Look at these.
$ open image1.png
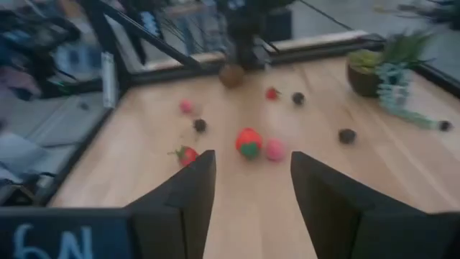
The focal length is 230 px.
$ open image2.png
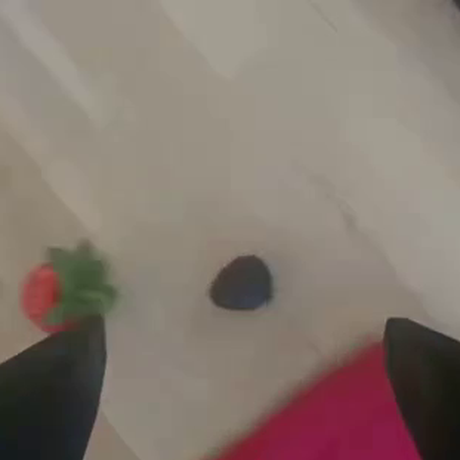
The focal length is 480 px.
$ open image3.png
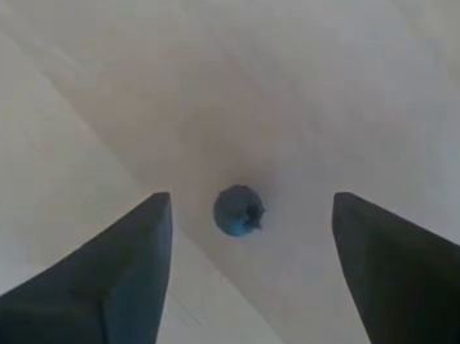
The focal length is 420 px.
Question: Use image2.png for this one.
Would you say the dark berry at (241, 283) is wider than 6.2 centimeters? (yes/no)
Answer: No

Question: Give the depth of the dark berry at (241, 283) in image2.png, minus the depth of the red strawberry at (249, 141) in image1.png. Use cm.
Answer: -15

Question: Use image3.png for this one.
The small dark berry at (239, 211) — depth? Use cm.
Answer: 13

